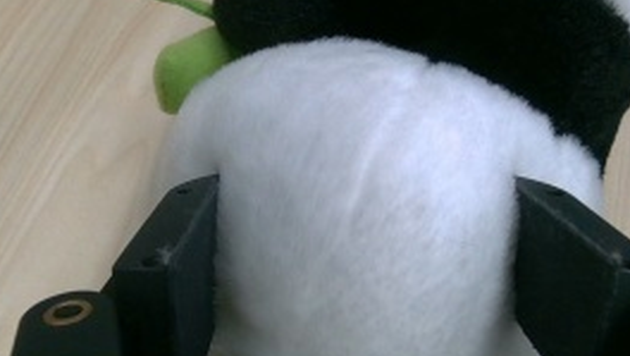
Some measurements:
What distance separates the surface at x=63, y=216 from the camera? No need to be exact. Say it as you would aloud. -> twenty-one centimetres
What distance separates the surface at x=146, y=309 from the camera? No need to be exact. Say it as you would aloud. -> seven centimetres
What distance separates the surface at x=20, y=70 from the camera? No need to be exact. Say it as you would aloud. -> twenty-three centimetres
What distance separates the surface at x=244, y=125 from the camera? No need to be exact. Say it as you would aloud. -> nine centimetres
